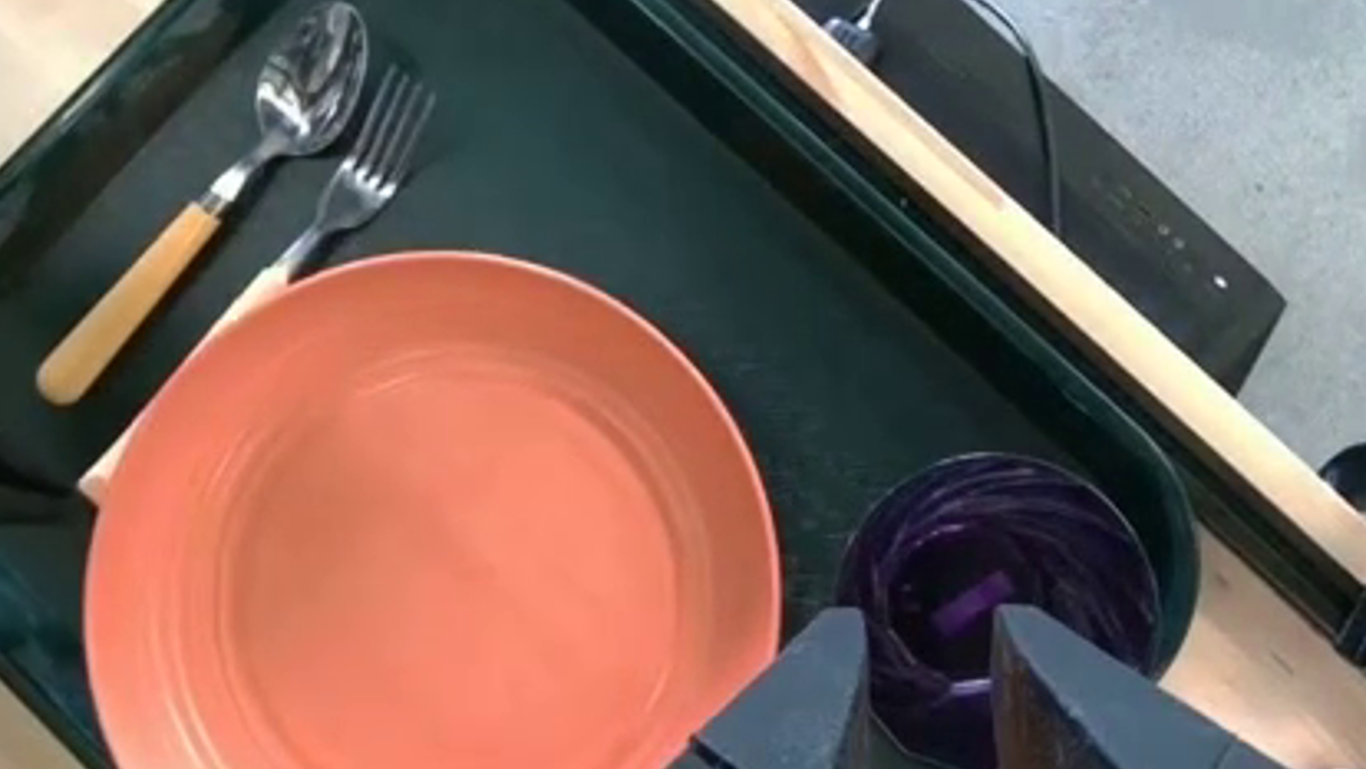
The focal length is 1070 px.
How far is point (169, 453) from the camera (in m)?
0.39
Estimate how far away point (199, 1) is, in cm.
41.4
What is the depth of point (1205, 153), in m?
1.29
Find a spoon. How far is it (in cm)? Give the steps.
Position in the image: (308, 87)
Opposite edges: (87, 388), (361, 16)
Apparent span = sqrt((361 - 87)^2 + (388 - 16)^2) = 462 px
Real span ≈ 18.2 cm
Depth = focal length * real span / apparent span = 1070 * 18.2 / 462 = 42.2 cm
